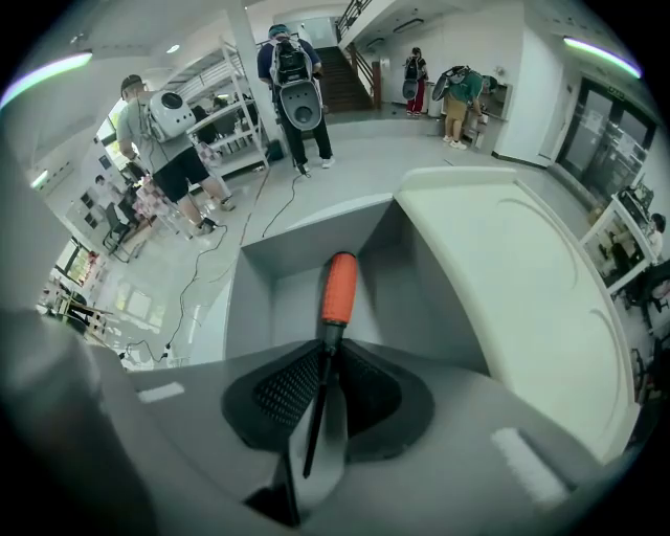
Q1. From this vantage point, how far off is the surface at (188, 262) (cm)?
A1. 135.4 cm

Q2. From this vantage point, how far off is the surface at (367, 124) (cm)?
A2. 209.1 cm

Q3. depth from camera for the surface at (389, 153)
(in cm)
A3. 181.1 cm

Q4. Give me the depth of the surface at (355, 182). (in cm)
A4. 151.1 cm

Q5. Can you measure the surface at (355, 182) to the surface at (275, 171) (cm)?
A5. 128.3 cm

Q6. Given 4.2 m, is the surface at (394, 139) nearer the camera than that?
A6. yes

